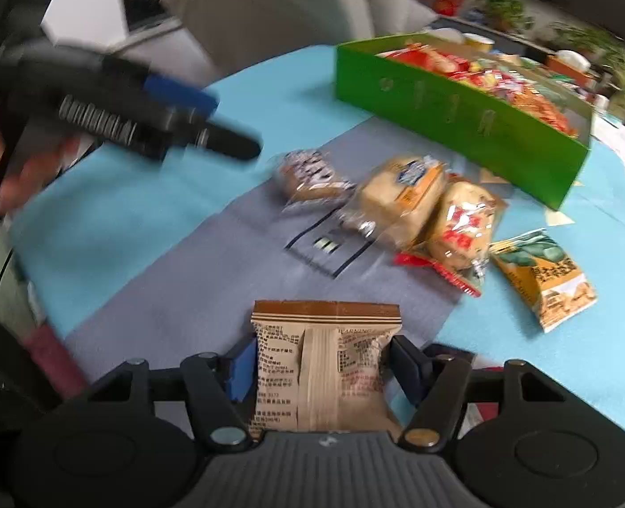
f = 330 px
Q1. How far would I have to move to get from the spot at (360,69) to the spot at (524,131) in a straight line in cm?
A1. 17.2

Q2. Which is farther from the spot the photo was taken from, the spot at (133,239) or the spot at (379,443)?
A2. spot at (133,239)

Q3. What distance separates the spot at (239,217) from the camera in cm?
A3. 22.0

